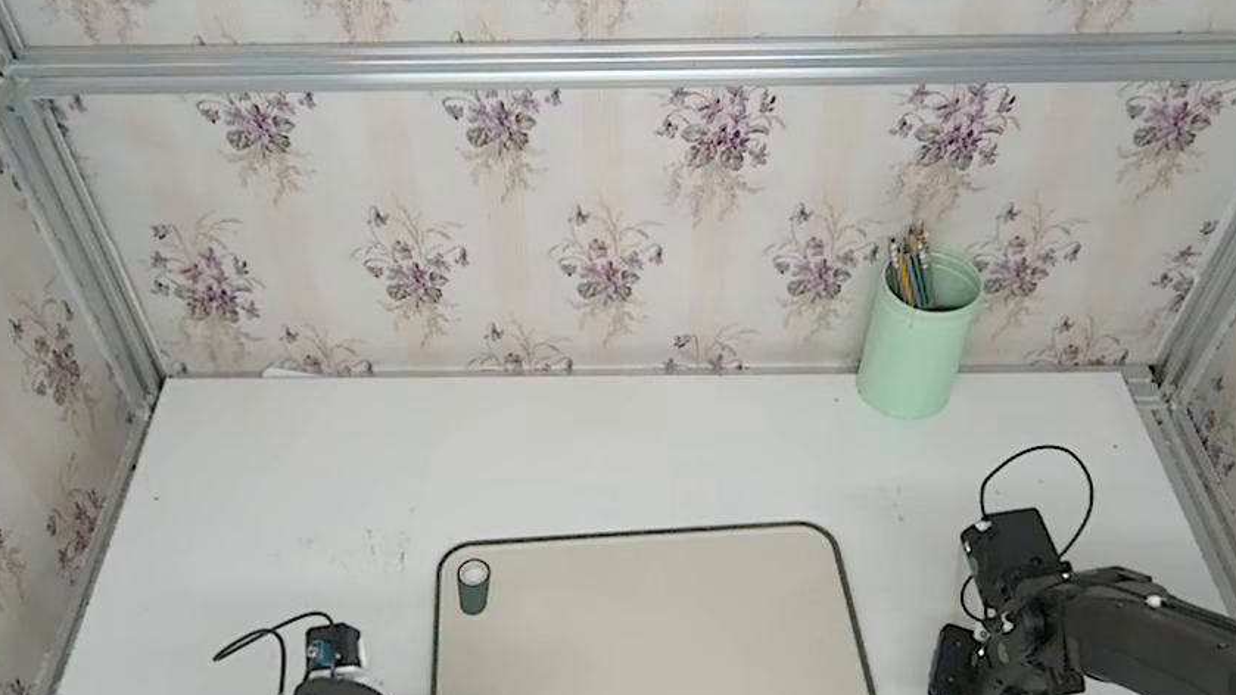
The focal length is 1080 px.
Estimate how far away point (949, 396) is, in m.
1.22
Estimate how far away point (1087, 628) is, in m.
0.67
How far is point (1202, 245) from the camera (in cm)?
115.3
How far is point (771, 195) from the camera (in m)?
1.11
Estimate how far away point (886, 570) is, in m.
1.06
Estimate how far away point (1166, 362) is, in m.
1.25
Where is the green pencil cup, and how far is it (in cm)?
(911, 362), 114.4 cm
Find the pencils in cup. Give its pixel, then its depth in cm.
(908, 271), 110.9 cm
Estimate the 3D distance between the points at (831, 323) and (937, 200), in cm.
18.1
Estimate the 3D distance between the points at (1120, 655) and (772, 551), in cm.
44.9
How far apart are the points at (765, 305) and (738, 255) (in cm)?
7.4
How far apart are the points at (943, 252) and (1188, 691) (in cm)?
66.0
